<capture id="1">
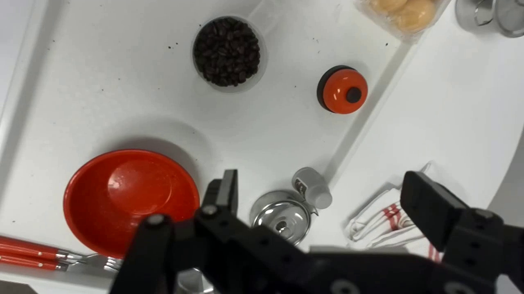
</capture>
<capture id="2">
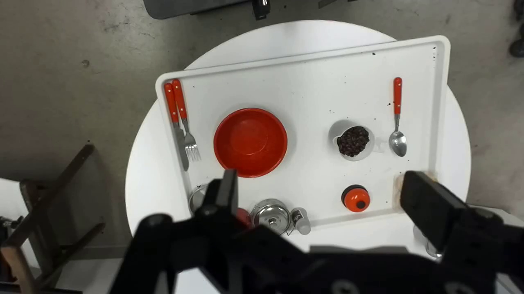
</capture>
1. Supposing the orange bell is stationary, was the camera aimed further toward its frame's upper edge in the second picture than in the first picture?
Yes
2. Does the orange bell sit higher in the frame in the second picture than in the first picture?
No
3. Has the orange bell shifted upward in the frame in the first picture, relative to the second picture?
Yes
